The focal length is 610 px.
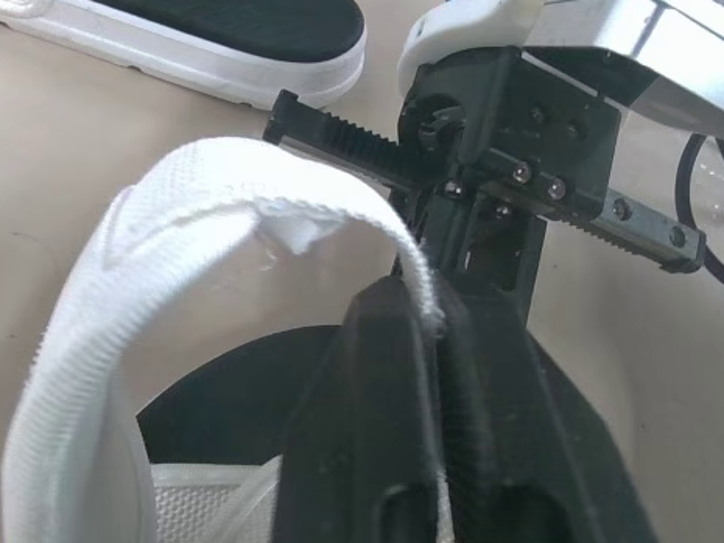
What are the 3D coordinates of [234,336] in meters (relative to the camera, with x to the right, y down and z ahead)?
(-0.036, 0.018, 0.174)

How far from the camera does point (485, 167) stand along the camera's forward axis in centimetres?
13.6

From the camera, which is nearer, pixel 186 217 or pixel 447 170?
pixel 186 217

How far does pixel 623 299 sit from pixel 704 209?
10.2 centimetres

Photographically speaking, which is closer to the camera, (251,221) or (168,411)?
(251,221)

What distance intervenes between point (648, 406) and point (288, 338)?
0.13 meters

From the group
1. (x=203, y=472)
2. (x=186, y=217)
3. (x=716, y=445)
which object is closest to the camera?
(x=186, y=217)

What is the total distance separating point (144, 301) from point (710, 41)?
0.09 meters

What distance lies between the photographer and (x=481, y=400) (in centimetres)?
6.3

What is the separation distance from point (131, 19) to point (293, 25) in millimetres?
59

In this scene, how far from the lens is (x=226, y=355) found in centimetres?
15.2

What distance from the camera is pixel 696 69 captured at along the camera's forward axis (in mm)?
93

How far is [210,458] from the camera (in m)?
0.13

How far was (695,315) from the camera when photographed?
0.821ft

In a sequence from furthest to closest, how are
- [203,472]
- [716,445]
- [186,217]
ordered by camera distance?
[716,445] > [203,472] > [186,217]

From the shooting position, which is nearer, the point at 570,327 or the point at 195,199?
the point at 195,199

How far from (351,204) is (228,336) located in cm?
11.1

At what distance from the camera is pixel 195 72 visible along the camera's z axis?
0.22m

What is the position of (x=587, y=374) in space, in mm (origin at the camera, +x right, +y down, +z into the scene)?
(77, 35, 210)

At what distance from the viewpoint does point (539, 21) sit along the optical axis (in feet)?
0.39

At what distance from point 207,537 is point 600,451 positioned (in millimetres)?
77

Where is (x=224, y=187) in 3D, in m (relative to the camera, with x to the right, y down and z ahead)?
(-0.015, -0.009, 0.066)

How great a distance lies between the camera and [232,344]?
172 mm
